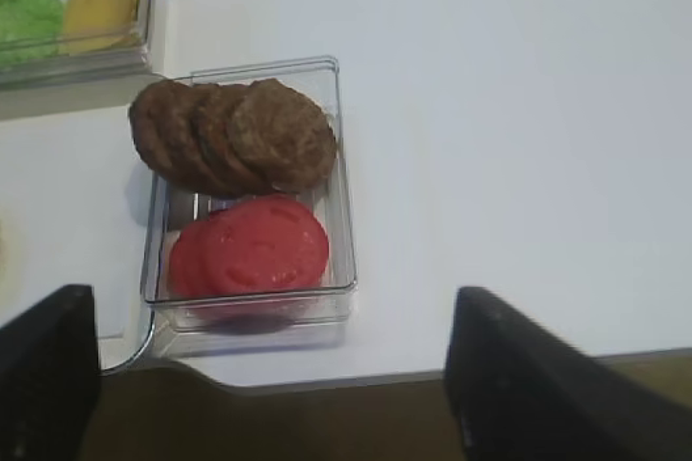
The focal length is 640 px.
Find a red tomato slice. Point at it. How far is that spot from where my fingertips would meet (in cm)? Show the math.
Where the fingertips would meet: at (274, 332), depth ~ 12.2 cm
Red tomato slice: at (268, 244), depth ~ 42.2 cm
Forward = object depth - fingertip depth = 42.2 - 12.2 = 30.0 cm
Right of the fingertips ~ -0.5 cm
Down from the fingertips ~ 0.3 cm
Distance = sqrt(forward**2 + right**2 + down**2) = sqrt(30.0**2 + (-0.5)**2 + 0.3**2) = 30.0 cm
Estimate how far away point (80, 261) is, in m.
0.468
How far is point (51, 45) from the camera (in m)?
0.514
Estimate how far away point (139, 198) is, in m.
0.490
